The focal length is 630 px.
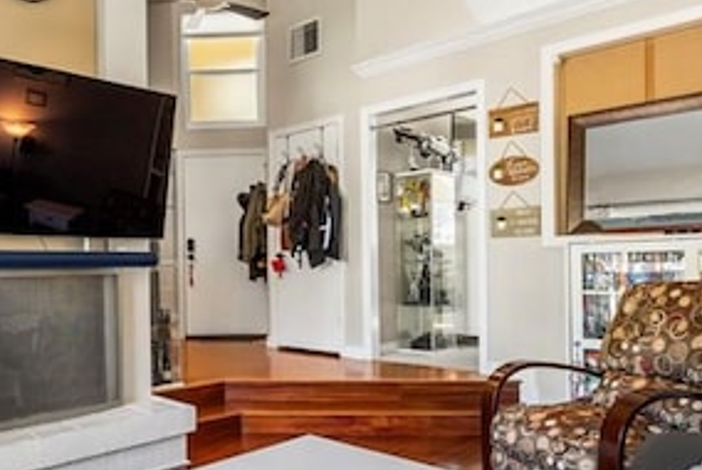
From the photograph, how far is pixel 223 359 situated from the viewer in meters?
4.85

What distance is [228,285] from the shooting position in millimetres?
6240

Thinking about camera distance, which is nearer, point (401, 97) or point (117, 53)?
point (117, 53)

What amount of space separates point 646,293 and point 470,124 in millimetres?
3232

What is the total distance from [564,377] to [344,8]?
3193 mm

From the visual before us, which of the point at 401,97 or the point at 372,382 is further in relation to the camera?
the point at 401,97

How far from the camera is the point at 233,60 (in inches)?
235

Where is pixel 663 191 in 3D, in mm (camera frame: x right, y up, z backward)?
(1657, 220, -4040)

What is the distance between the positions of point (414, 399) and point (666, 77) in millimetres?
2314

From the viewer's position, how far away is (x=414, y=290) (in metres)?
5.76

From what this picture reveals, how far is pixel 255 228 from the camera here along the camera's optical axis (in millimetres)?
5761

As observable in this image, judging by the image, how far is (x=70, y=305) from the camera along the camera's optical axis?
2.86 m

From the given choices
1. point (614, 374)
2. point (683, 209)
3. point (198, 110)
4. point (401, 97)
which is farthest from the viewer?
point (198, 110)

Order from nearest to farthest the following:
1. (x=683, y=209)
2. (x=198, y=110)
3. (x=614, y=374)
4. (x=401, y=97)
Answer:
1. (x=614, y=374)
2. (x=683, y=209)
3. (x=401, y=97)
4. (x=198, y=110)

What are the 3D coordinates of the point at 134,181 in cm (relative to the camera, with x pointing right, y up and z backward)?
(-111, 27, -302)

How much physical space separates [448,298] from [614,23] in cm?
260

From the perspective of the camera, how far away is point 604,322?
4.14 meters

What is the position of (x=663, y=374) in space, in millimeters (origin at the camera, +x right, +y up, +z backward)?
(1202, -582, -2875)

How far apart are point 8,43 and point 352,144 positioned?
299 cm

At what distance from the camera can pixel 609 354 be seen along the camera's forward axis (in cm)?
303

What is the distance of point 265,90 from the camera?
19.3ft

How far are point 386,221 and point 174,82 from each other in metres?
2.65

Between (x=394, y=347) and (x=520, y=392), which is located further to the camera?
(x=394, y=347)
